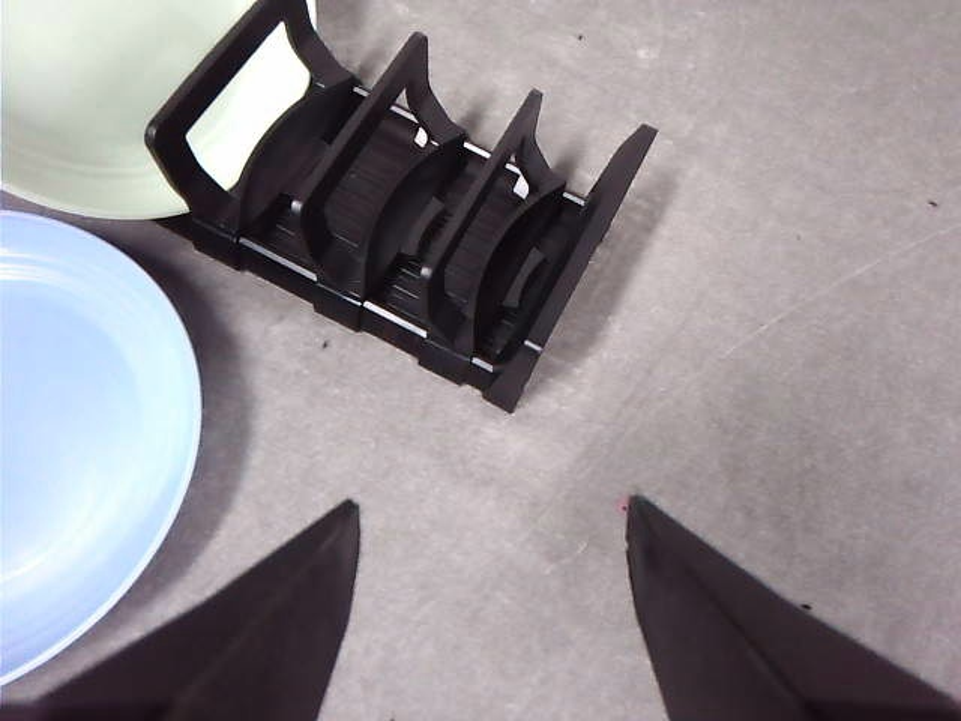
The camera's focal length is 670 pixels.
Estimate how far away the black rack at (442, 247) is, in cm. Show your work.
Real span: about 17.5 cm
Opposite edges: (197, 69), (583, 271)
Span in pixels = sqrt((583 - 197)^2 + (271 - 69)^2) = 436 px
Depth = focal length * real span / span in pixels = 670 * 17.5 / 436 = 26.9 cm
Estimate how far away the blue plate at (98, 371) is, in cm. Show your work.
Real span: about 15.1 cm
Opposite edges: (100, 241), (100, 618)
Span in pixels = 618 - 241 = 377 px
Depth = focal length * real span / span in pixels = 670 * 15.1 / 377 = 26.8 cm
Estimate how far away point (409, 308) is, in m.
0.32
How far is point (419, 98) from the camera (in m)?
0.32
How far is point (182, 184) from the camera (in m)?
0.28
